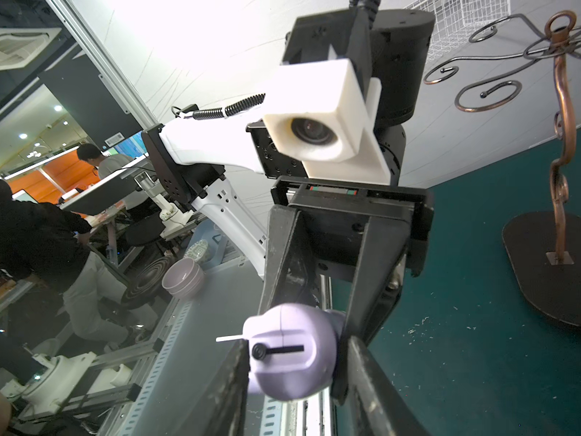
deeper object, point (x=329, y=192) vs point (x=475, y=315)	Point (x=475, y=315).
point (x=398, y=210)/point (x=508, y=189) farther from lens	Point (x=508, y=189).
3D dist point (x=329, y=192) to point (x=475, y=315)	41 centimeters.
